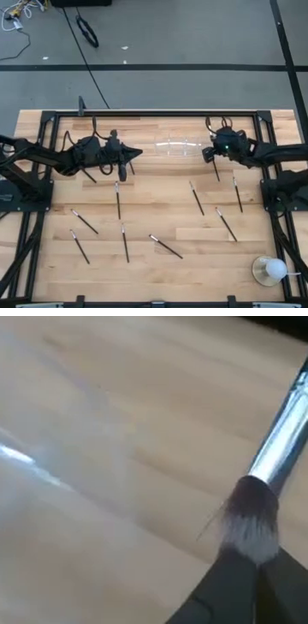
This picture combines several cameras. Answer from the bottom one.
Along the viewing direction, how far away is the surface at x=68, y=540? A rough figure will do. Tell me briefly.
The surface at x=68, y=540 sits about 19 centimetres away.
Quick one: depth of the surface at x=303, y=563? A rough figure will do. Tell me briefly.
Its depth is about 18 centimetres.
The surface at x=37, y=604 closer than the surface at x=142, y=387? Return a boolean.
True
